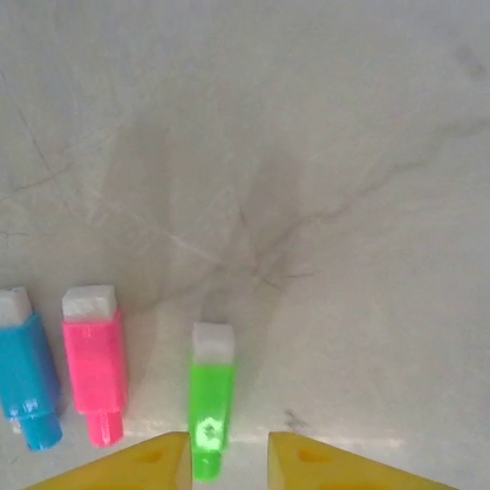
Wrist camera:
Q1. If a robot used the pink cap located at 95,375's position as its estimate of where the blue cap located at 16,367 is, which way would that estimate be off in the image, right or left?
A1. right

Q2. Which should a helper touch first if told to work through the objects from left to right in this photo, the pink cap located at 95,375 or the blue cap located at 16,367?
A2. the blue cap

